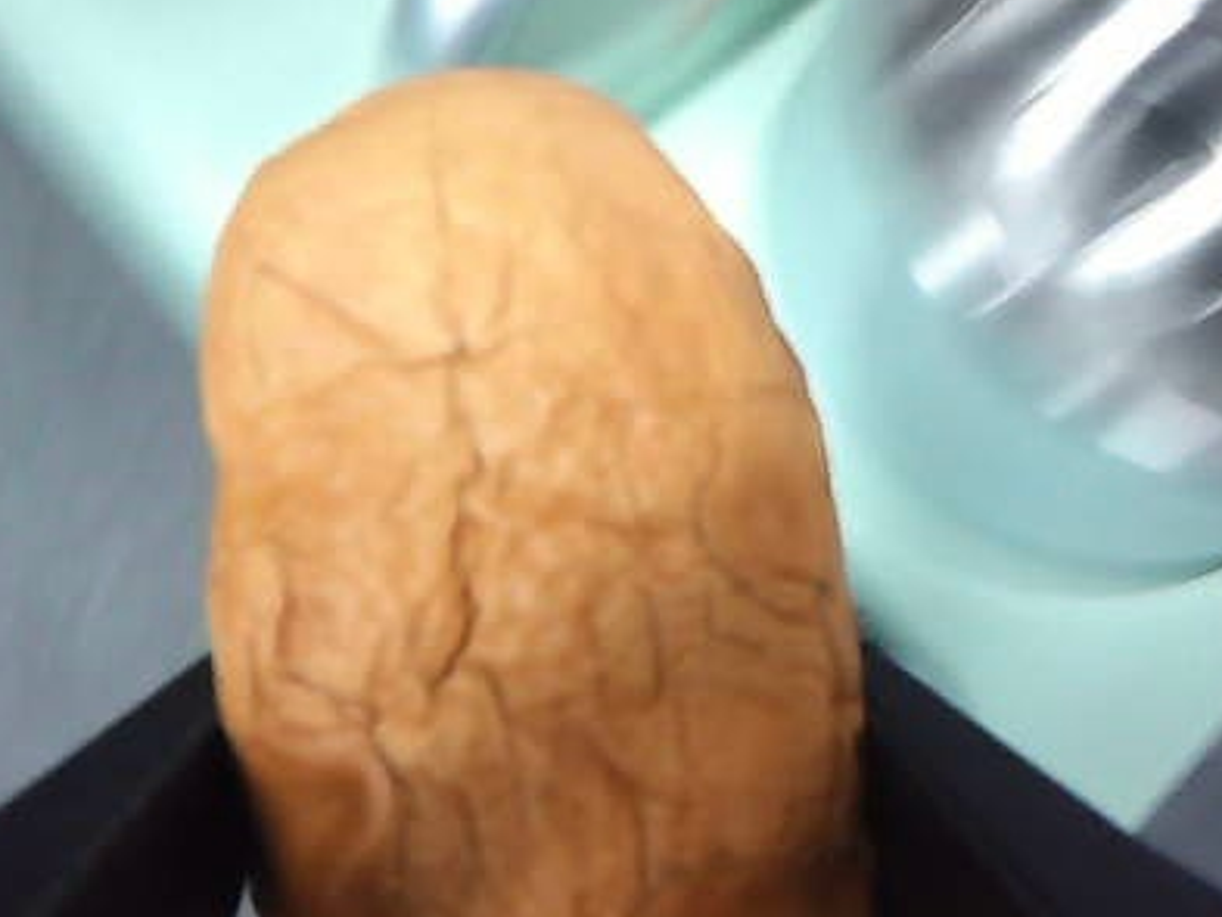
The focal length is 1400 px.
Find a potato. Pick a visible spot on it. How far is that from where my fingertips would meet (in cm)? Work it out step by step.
Where the fingertips would meet: pixel (546, 679), depth ≈ 12.3 cm
Potato: pixel (533, 629), depth ≈ 9.1 cm
Forward = object depth - fingertip depth = 9.1 - 12.3 = -3.2 cm
Right of the fingertips ≈ -0.1 cm
Down from the fingertips ≈ -1.1 cm
Straight-line distance = √(forward² + right² + down²) = √((-3.2)² + (-0.1)² + (-1.1)²) = 3.4 cm
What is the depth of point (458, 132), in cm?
10.6
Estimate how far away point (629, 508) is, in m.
0.094
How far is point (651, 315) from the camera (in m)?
0.100
